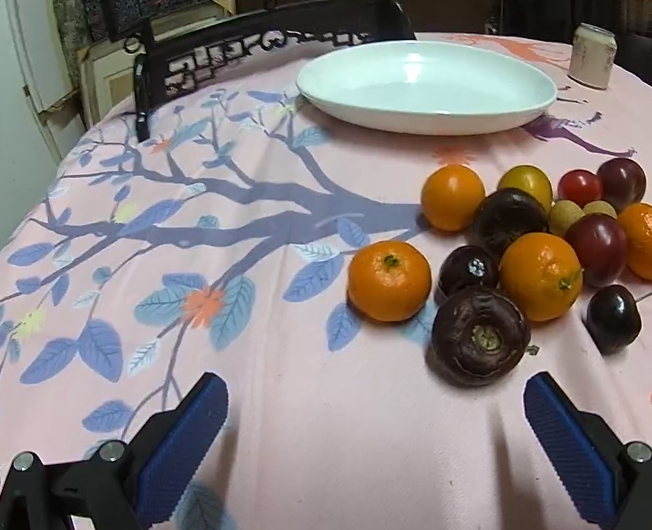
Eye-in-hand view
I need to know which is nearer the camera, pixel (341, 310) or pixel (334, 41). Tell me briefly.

Pixel (341, 310) is closer to the camera.

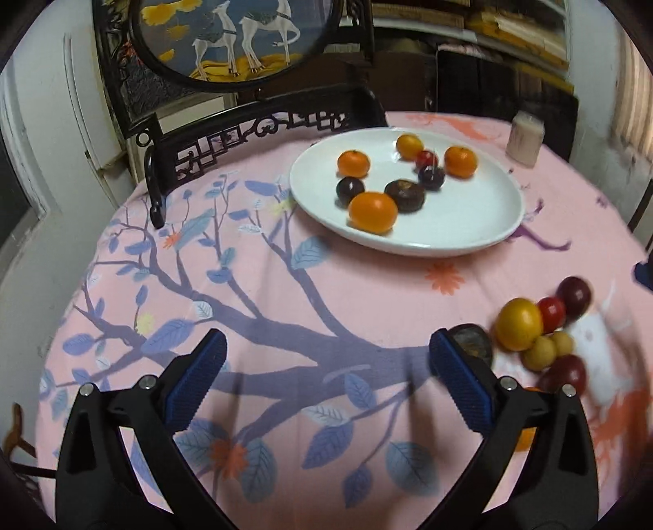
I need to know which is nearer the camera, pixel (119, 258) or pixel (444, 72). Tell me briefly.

Pixel (119, 258) is closer to the camera.

